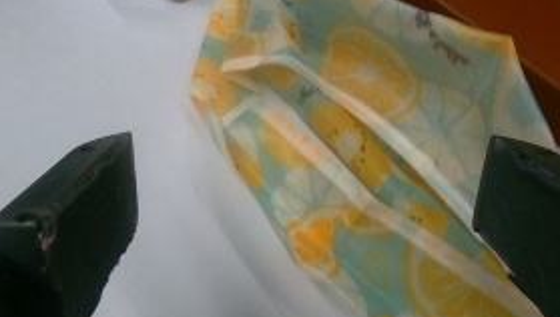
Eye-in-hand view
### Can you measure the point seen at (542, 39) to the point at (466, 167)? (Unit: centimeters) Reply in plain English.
Estimated: 6.1 centimeters.

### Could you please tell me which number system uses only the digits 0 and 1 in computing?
The binary system

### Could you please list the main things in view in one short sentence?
A citrus-printed cloth or pouch lies on a white surface between two dark gripper jaws, with something orange-brown in the top right corner.

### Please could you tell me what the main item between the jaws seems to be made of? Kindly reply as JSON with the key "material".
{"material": "thin flexible sheet, such as fabric or plastic"}

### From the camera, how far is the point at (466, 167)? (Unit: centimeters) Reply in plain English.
That's 17.2 centimeters.

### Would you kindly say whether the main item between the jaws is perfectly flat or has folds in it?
It has folds

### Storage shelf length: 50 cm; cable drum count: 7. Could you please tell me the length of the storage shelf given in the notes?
The storage shelf is 50 cm long.

